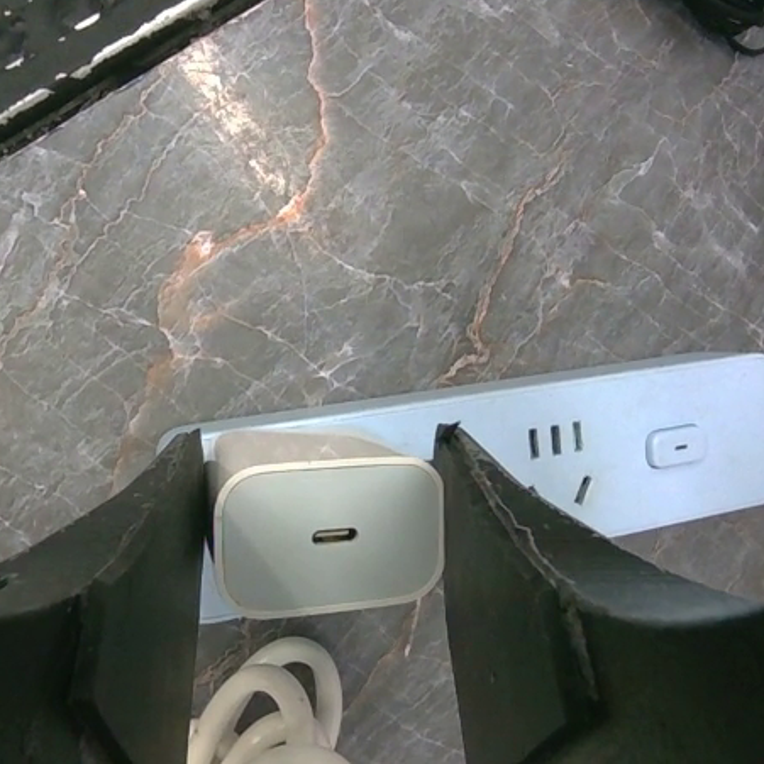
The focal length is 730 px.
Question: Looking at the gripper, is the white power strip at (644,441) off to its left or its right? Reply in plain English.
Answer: The white power strip at (644,441) is positioned to the gripper's right.

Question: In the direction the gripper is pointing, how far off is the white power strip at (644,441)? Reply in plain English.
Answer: The fingertips would draw even with the white power strip at (644,441) after a forward move of 25 mm.

